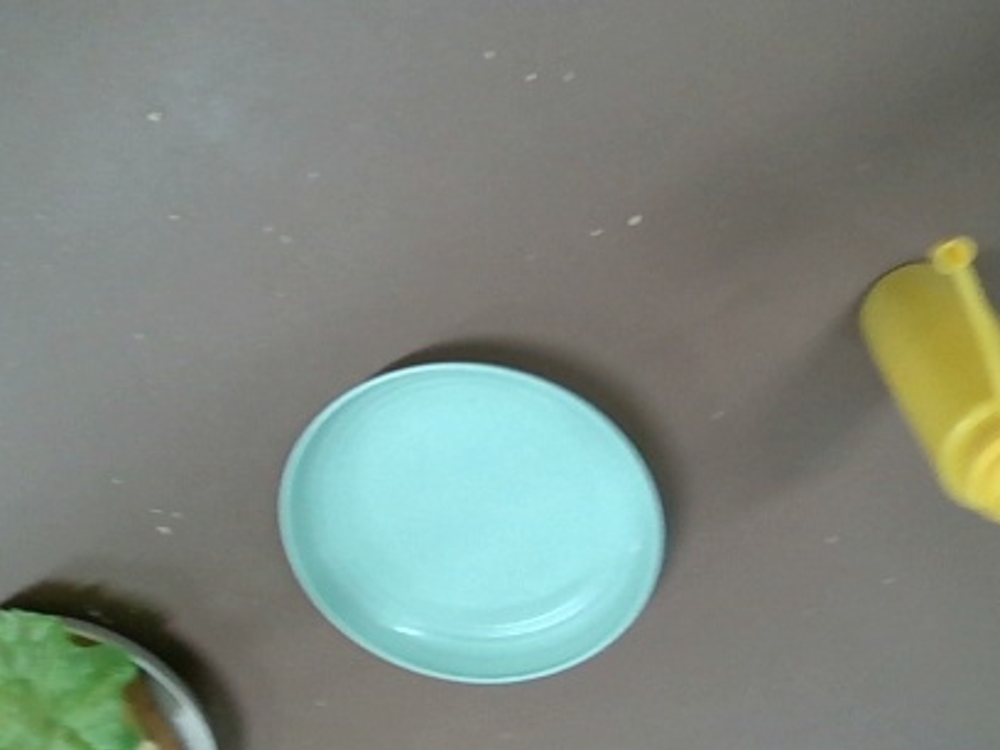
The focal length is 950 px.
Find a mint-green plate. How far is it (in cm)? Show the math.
Location: (471, 523)
Endpoints: (280, 523), (662, 523)
Apparent size = 662 - 280 = 382 px
True size: about 20.1 cm
Depth = focal length * true size / apparent size = 950 * 20.1 / 382 = 50.0 cm
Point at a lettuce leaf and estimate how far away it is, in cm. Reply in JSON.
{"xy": [42, 719], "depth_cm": 59.0}
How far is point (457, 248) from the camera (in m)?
0.448
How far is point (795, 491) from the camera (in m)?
0.491
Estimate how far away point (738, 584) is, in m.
0.524
